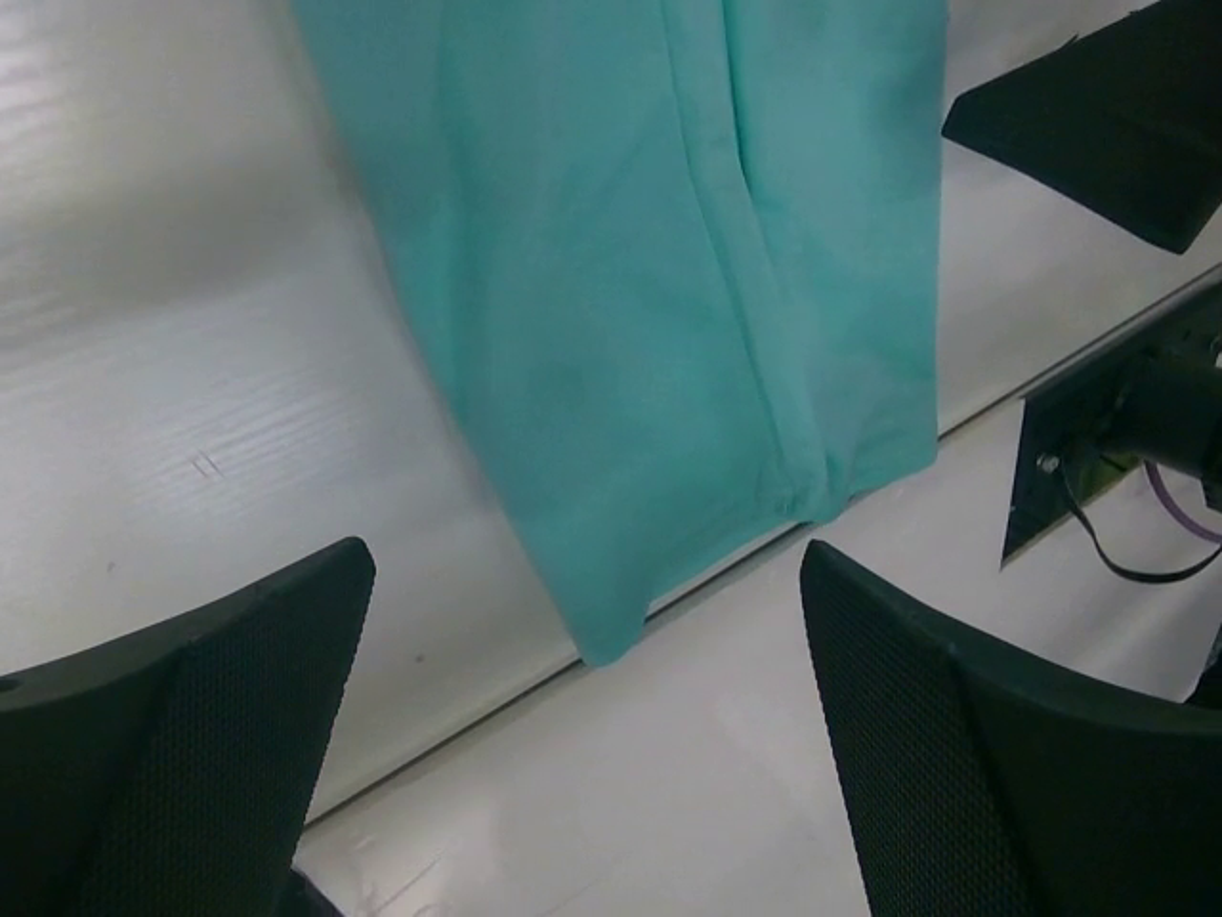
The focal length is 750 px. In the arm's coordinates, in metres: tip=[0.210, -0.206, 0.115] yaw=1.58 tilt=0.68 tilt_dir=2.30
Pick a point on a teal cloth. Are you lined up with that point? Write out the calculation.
Teal cloth: pixel (655, 211)
Spot straight below the gripper: (417, 390)
Offset right in the picture ≈ 0.083 m
Offset up in the picture ≈ 0.047 m
Picture right, in the arm's axes = (cos(yaw), sin(yaw)) = (cos(1.58), sin(1.58)) = (-0.009, 1.000)
Picture up, in the arm's axes = (-sin(yaw), cos(yaw)) = (-1.000, -0.009)
Move = offset right × picture right + offset up × picture up = 0.083 × (-0.009, 1.000) + 0.047 × (-1.000, -0.009) = (-0.048, 0.083) m
New position = tip + move = (0.210, -0.206) + (-0.048, 0.083) = (0.162, -0.123) m
Length of the move = √((-0.048)² + 0.083²) = 0.096 m
Lined up (within 0.02 m)? 0.096 ≥ 0.02, so no
